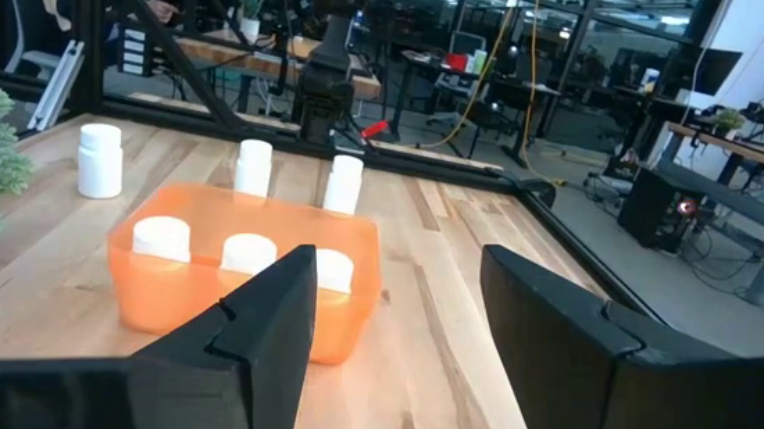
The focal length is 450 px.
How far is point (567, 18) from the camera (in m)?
3.896
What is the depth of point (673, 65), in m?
3.307
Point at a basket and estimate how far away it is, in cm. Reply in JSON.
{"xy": [175, 290], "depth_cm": 29.5}
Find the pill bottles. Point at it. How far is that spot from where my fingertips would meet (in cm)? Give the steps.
Where the fingertips would meet: at (409, 271), depth ≈ 10.9 cm
Pill bottles: at (100, 161), depth ≈ 46.2 cm
Ahead = object depth − fingertip depth = 46.2 − 10.9 = 35.3 cm
Right of the fingertips ≈ -28.3 cm
Down from the fingertips ≈ -5.2 cm
Total distance = √(ahead² + right² + down²) = √(35.3² + (-28.3)² + (-5.2)²) = 45.5 cm
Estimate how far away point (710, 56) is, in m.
2.982
